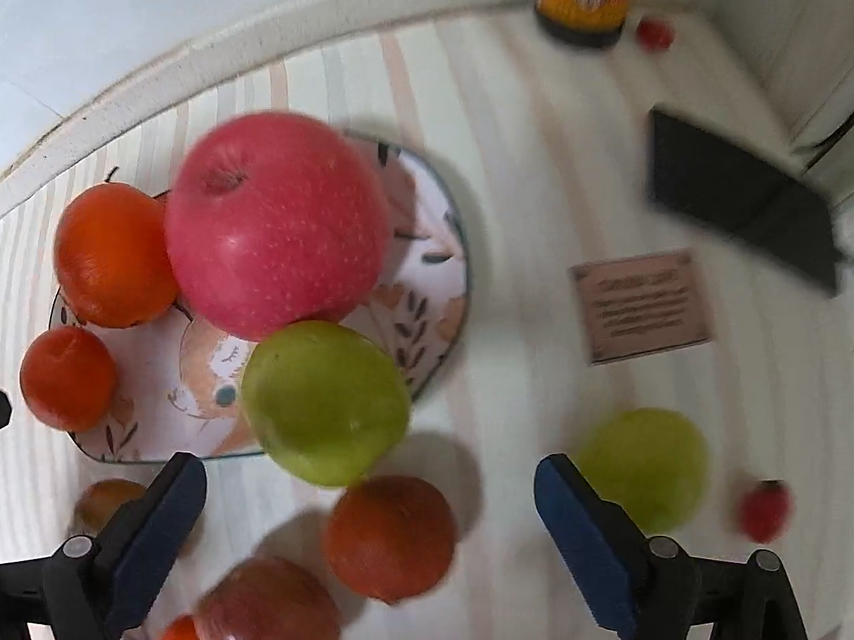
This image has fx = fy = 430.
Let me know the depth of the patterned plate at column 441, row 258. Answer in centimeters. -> It's about 18.4 centimeters away.
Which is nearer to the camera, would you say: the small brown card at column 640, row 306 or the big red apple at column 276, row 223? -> That would be the big red apple.
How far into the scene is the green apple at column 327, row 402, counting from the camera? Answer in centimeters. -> Depth: 12.9 centimeters.
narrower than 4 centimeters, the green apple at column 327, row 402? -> no
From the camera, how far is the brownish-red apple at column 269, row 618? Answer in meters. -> It's roughly 0.145 meters from the lens.
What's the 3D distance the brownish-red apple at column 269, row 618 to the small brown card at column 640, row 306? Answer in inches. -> Roughly 8.6 inches in a straight line.
